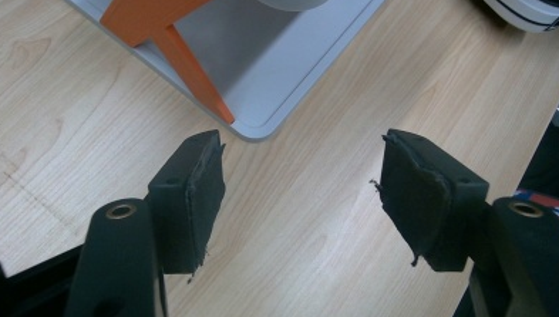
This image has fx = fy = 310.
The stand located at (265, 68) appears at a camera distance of 28.4 cm.
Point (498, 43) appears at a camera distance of 34.3 cm.
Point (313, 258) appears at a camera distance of 25.2 cm.
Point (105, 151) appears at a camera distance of 24.9 cm.
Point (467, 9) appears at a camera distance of 34.9 cm.
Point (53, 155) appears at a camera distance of 24.2 cm.
